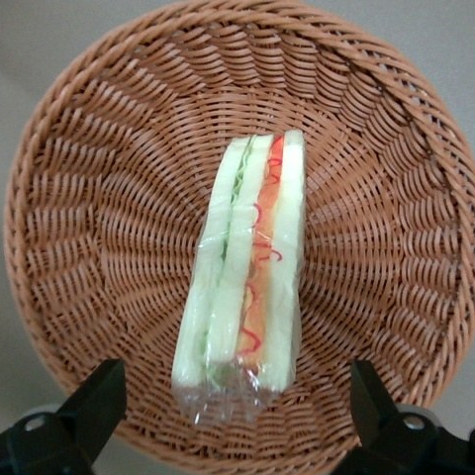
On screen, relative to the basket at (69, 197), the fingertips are lower.
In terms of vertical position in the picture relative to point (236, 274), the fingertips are further down.
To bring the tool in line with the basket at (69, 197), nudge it left.
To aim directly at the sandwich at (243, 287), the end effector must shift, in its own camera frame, up.
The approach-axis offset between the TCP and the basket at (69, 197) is 0.110 metres.
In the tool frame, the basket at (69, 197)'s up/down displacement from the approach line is 0.066 metres up.
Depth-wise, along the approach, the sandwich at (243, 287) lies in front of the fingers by 0.012 metres.
